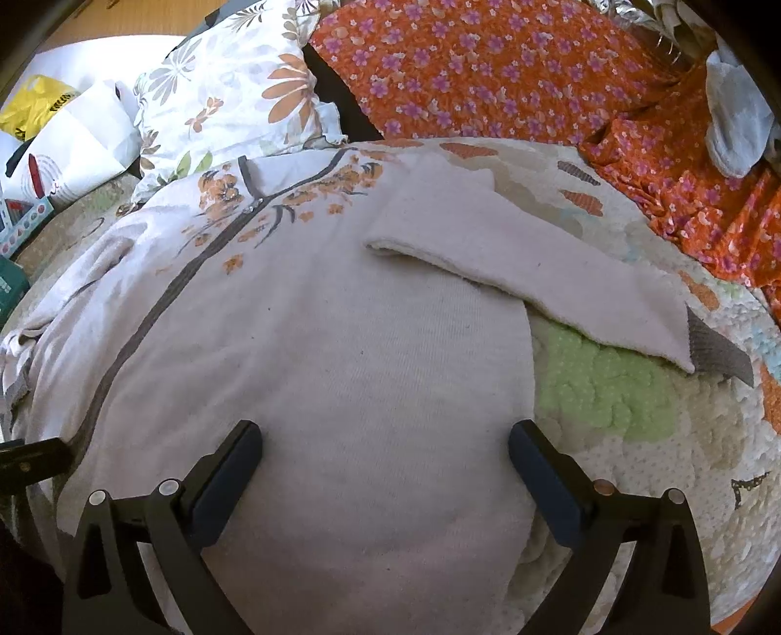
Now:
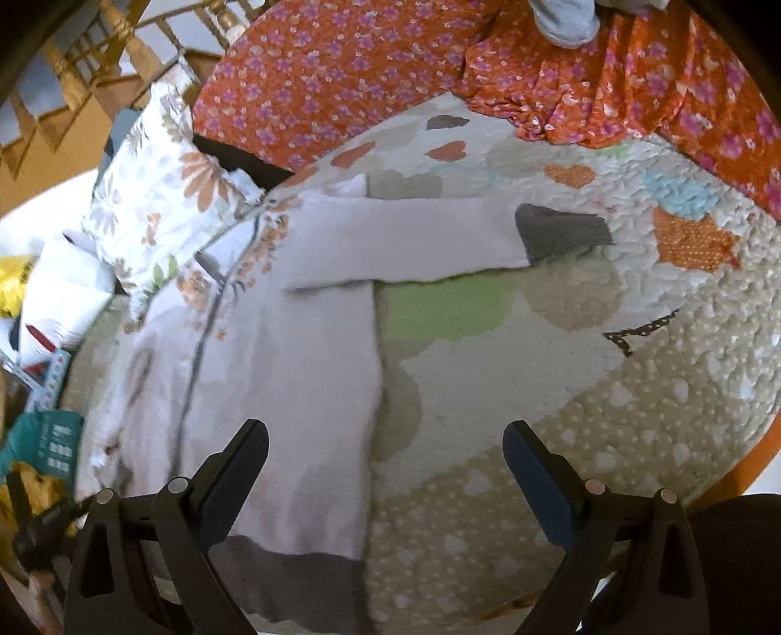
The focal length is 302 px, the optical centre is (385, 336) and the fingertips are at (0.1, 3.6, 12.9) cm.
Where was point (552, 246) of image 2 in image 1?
[712, 363]
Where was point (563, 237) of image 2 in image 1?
[725, 359]
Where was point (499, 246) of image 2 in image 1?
[660, 336]
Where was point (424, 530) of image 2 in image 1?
out of view
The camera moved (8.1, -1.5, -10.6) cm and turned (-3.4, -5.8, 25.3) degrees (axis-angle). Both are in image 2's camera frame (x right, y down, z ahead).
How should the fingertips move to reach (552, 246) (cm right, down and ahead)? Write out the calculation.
In image 1: (712, 363)
Lens distortion: too large to triangulate
Depth by eye ≈ 19.0 cm
Right of the camera ≈ 12.3 cm
Down from the camera ≈ -6.6 cm
From the fingertips = (right, down, depth) − fingertips = (12.3, -6.6, 19.0) − (0.1, 3.6, 12.9) = (12.2, -10.2, 6.1) cm
Between the fingers? no
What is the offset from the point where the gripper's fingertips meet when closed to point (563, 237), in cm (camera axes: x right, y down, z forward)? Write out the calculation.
In image 1: (725, 359)
Lens distortion: too large to triangulate
Depth by eye ≈ 18.4 cm
Right of the camera ≈ 13.0 cm
Down from the camera ≈ -7.2 cm
From the fingertips = (right, down, depth) − fingertips = (13.0, -7.2, 18.4) − (0.1, 3.6, 12.9) = (12.9, -10.8, 5.5) cm
Between the fingers? no
